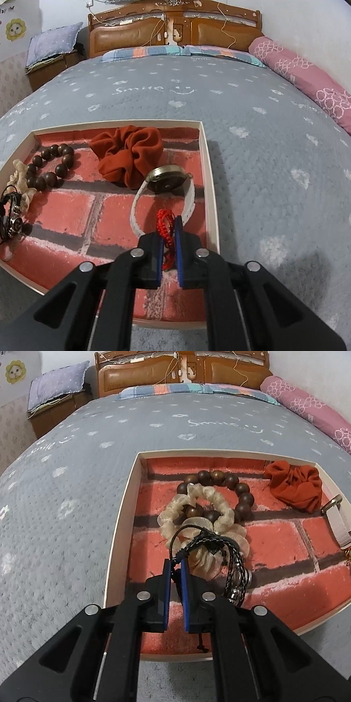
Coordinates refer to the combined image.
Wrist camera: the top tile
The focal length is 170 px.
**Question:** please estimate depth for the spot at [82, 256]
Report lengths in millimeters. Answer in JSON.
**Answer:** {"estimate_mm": 130}

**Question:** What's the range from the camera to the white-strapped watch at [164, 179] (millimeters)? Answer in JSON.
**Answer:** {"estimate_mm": 157}

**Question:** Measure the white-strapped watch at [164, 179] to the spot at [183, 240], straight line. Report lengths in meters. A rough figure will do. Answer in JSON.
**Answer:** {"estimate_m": 0.08}

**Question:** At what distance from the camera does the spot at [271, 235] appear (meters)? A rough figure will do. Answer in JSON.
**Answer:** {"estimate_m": 0.15}

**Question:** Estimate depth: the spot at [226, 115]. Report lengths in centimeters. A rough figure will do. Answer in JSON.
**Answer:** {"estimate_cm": 32}

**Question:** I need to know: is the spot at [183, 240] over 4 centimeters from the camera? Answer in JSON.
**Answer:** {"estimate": true}

